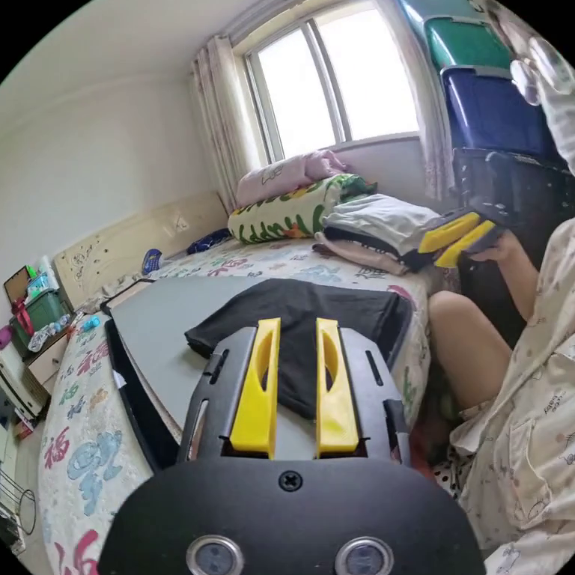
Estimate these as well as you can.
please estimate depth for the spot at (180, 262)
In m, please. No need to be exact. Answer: 2.25m
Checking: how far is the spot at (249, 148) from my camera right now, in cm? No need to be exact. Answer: 236cm
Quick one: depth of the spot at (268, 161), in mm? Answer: 2656mm
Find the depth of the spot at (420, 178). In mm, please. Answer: 1447mm
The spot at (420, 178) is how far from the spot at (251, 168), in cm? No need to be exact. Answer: 191cm
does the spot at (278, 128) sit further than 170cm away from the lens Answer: yes
